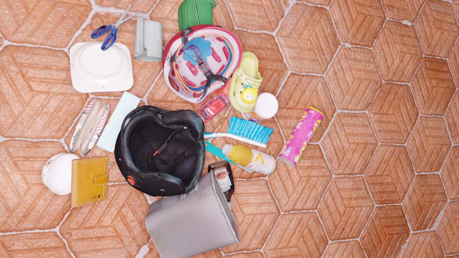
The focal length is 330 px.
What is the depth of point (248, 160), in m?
1.059
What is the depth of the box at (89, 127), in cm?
91.9
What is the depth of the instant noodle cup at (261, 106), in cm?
109.0
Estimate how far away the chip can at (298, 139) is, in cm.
116.5
